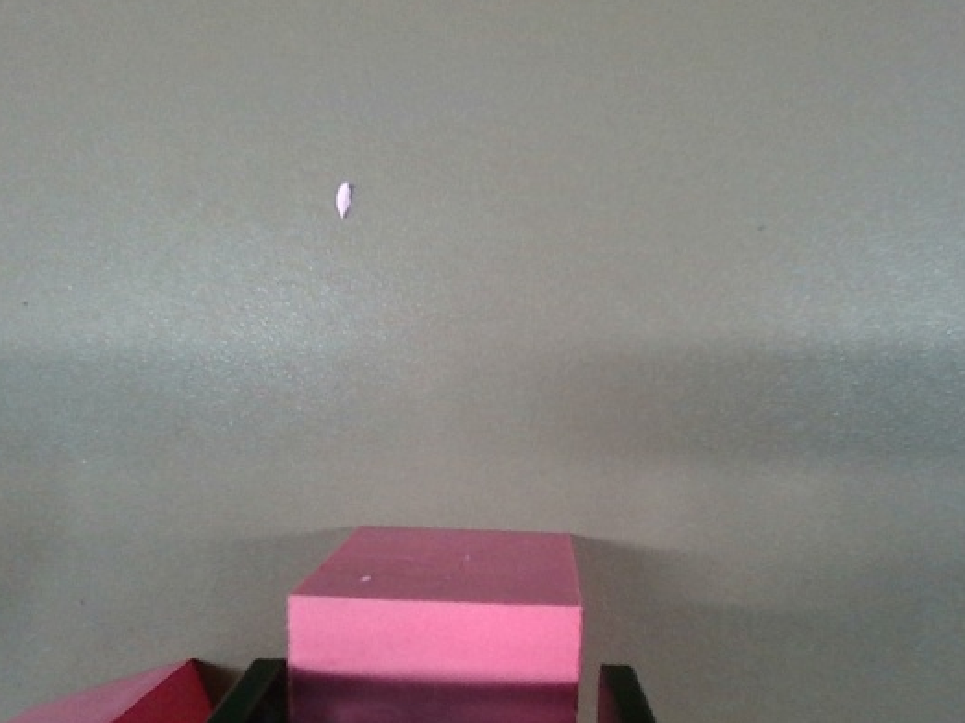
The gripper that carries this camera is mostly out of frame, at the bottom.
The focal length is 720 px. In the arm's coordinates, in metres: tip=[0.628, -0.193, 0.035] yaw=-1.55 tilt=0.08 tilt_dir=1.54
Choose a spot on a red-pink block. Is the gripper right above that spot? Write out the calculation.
Red-pink block: at (436, 705)
Where the gripper would land: (442, 715)
Gap right in the image ≈ 0.001 m
Gap up in the image ≈ 0.011 m
Image right, in the arm's axes = (cos(yaw), sin(yaw)) = (cos(-1.55), sin(-1.55)) = (0.021, -1.000)
Image up, in the arm's axes = (-sin(yaw), cos(yaw)) = (1.000, 0.021)
Move = gap right * image right + gap up * image up = 0.001 * (0.021, -1.000) + 0.011 * (1.000, 0.021) = (0.011, -0.001) m
New position = tip + move = (0.628, -0.193) + (0.011, -0.001) = (0.639, -0.194) m
Distance to move = sqrt(0.011^2 + (-0.001)^2) = 0.011 m
Lined up (within 0.02 m)? 0.011 < 0.02, so yes
